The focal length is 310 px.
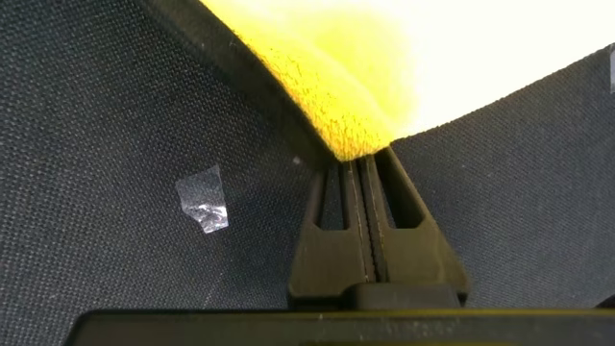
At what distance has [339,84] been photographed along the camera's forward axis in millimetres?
112

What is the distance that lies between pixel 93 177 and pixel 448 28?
5.79 inches

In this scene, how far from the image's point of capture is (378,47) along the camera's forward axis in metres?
0.12

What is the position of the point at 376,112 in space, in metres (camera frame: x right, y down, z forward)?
(0.029, -0.023, 0.119)

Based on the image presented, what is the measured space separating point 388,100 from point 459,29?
45mm

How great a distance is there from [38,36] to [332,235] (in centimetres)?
10.2

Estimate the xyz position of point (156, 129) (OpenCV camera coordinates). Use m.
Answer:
(-0.050, -0.014, 0.106)

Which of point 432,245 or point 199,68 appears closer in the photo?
point 432,245

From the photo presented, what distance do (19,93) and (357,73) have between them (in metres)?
0.11

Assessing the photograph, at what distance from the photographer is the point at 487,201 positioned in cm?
16.8

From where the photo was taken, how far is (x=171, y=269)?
4.75 inches

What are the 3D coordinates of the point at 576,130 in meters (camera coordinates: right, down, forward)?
(0.159, -0.024, 0.178)

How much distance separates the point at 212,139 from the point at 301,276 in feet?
0.20

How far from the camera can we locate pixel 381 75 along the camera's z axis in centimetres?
12.2

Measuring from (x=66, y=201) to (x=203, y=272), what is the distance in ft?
0.18

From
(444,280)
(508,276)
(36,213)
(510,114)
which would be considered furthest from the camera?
(508,276)

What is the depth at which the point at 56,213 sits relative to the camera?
103 millimetres

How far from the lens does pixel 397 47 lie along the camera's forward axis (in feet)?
0.40

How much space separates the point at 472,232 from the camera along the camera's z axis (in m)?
0.17

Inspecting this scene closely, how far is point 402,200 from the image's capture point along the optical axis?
9.7cm

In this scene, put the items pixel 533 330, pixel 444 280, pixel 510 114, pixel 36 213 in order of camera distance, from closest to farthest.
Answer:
pixel 533 330 < pixel 444 280 < pixel 36 213 < pixel 510 114

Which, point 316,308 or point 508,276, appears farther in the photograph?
point 508,276

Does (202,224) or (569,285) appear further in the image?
(569,285)
